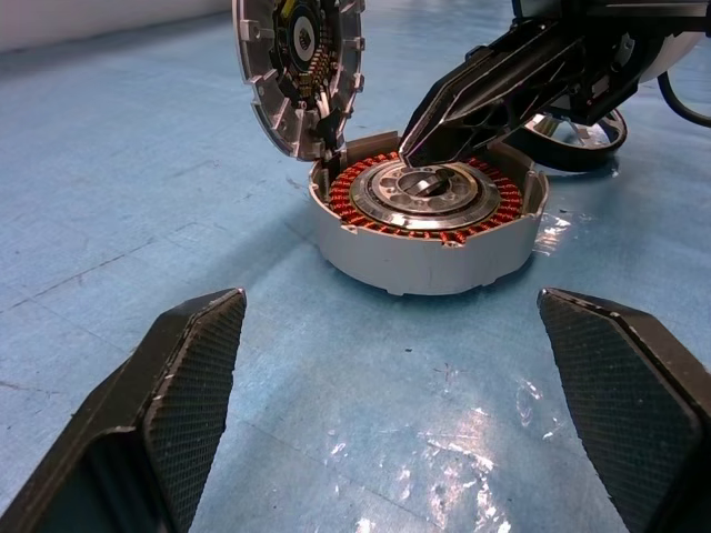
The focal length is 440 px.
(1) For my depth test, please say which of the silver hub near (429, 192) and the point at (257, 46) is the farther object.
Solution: The silver hub near (429, 192), I'd say.
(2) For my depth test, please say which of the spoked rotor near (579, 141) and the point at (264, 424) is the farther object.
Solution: The spoked rotor near (579, 141), I'd say.
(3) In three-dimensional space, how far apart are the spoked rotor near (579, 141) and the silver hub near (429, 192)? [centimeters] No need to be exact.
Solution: That's roughly 12cm.
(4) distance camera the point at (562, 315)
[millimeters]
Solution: The camera is 94mm from the point at (562, 315).
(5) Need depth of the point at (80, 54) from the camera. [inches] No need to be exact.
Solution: Depth: 17in.
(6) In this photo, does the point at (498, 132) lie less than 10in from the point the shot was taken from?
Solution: yep
